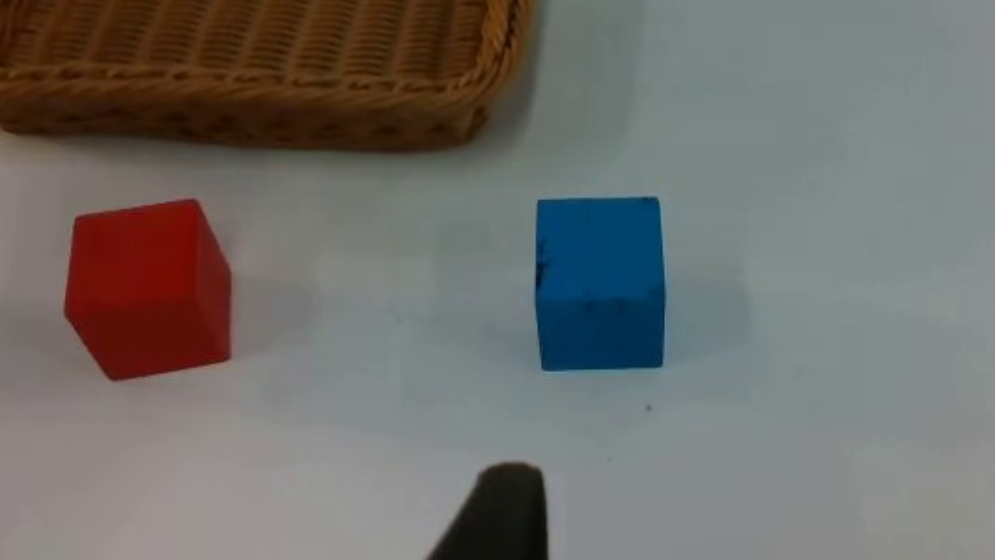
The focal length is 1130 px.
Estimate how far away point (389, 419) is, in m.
0.45
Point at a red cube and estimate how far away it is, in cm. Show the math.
Position in the image: (152, 288)
Edge pixels: (135, 208), (160, 374)
Span in the image = sqrt((160 - 135)^2 + (374 - 208)^2) = 168 px
True span ≈ 6.8 cm
Depth = focal length * true span / span in the image = 1130 * 6.8 / 168 = 45.7 cm
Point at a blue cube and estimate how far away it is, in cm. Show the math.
Position in the image: (600, 284)
Edge pixels: (598, 199), (601, 369)
Span in the image = sqrt((601 - 598)^2 + (369 - 199)^2) = 170 px
True span ≈ 6.8 cm
Depth = focal length * true span / span in the image = 1130 * 6.8 / 170 = 45.2 cm
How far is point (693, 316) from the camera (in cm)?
47.5
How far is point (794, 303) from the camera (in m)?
0.48
